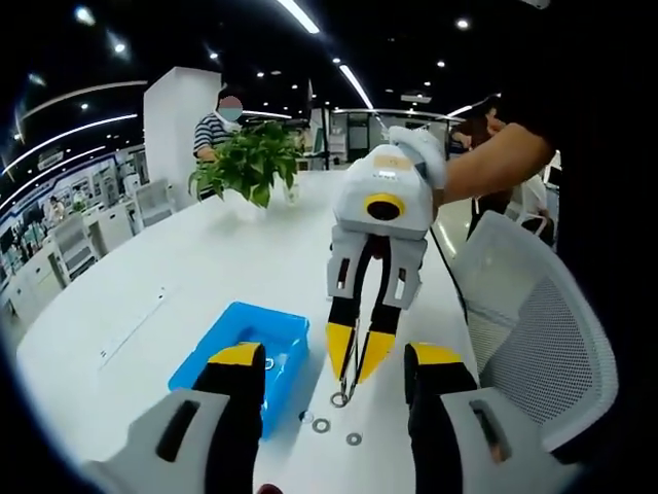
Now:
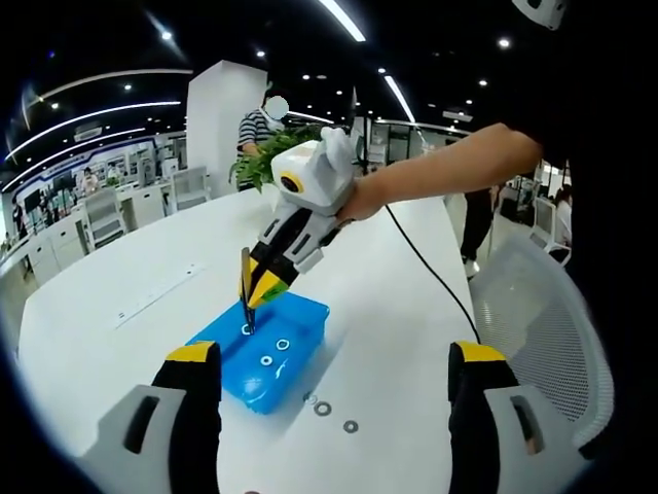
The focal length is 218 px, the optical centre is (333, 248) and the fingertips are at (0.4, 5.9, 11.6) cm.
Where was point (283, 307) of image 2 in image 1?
[263, 324]
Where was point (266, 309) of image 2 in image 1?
[247, 328]
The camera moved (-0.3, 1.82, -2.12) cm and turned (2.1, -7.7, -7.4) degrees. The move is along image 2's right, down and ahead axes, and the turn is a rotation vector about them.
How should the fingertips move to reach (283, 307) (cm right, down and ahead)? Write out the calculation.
In image 1: (263, 324)
Lens distortion: too large to triangulate
Depth by eye ~ 31.7 cm
Right of the camera ~ -7.7 cm
Down from the camera ~ 9.0 cm
Offset = (right, down, depth) - fingertips = (-7.7, 9.0, 31.7) - (0.4, 5.9, 11.6) = (-8.1, 3.1, 20.1) cm
Between the fingers? no
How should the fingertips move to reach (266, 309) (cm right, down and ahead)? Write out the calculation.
In image 1: (247, 328)
Lens distortion: too large to triangulate
Depth by eye ~ 32.9 cm
Right of the camera ~ -10.8 cm
Down from the camera ~ 9.8 cm
Offset = (right, down, depth) - fingertips = (-10.8, 9.8, 32.9) - (0.4, 5.9, 11.6) = (-11.2, 3.9, 21.3) cm
Between the fingers? no
